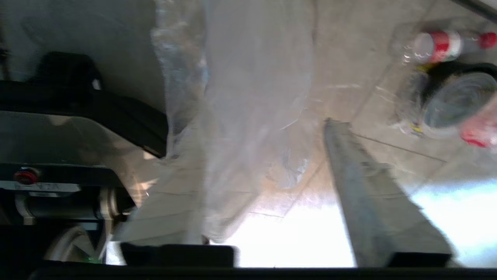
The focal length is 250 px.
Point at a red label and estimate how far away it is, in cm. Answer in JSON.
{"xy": [439, 36], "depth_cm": 52.8}
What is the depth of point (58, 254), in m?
0.326
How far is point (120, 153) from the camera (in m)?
0.383
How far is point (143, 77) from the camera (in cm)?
57.5
